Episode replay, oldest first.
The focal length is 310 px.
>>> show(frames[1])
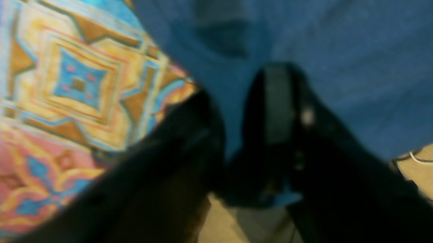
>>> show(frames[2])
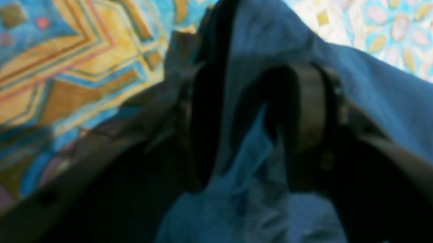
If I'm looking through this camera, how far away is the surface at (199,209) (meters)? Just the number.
0.126

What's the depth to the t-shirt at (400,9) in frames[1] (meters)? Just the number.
0.144

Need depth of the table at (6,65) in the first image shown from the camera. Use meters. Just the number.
0.202

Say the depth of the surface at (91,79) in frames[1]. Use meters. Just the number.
0.198

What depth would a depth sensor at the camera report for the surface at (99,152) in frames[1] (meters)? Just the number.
0.219

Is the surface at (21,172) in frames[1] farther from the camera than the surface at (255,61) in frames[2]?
Yes

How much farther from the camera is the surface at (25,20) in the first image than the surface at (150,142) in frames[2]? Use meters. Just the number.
0.105

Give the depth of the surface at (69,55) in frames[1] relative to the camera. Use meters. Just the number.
0.193

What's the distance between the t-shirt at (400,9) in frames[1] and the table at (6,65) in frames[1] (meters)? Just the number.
0.230

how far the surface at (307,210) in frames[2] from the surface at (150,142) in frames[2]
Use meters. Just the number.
0.085

